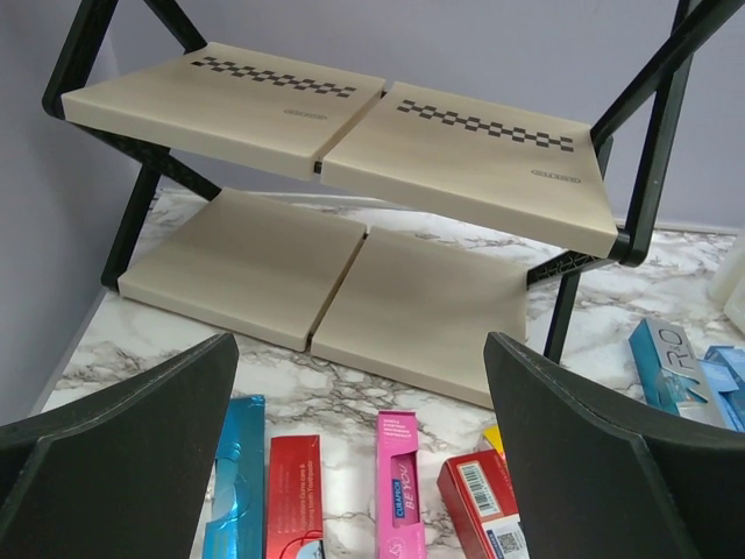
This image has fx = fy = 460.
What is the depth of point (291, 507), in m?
0.334
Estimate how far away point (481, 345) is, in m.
0.513
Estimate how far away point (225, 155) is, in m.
0.372
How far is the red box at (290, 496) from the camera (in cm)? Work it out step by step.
Physical size ≈ 4.1 cm
Opposite edges: (267, 496), (321, 496)
Size in the image = 321 - 267 = 54 px
Distance from the camera = focal length · physical size / size in the image = 460 · 4.1 / 54 = 34.9 cm
